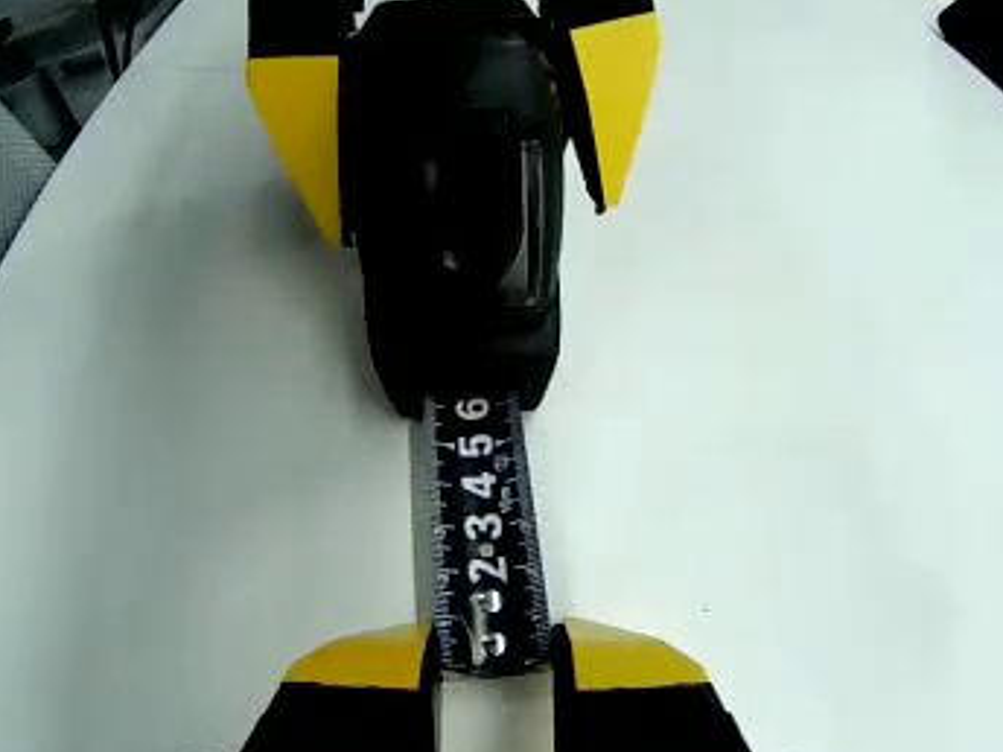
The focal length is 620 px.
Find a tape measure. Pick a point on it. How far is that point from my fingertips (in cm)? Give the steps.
Where the fingertips would meet: at (497, 619), depth ≈ 12.5 cm
Tape measure: at (491, 610), depth ≈ 11.8 cm
Ahead = object depth - fingertip depth = 11.8 - 12.5 = -0.7 cm
Right of the fingertips ≈ -0.2 cm
Down from the fingertips ≈ -0.6 cm
Distance = √(ahead² + right² + down²) = √((-0.7)² + (-0.2)² + (-0.6)²) = 0.9 cm
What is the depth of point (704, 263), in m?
0.19
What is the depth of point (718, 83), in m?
0.26
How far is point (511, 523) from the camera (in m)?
0.13
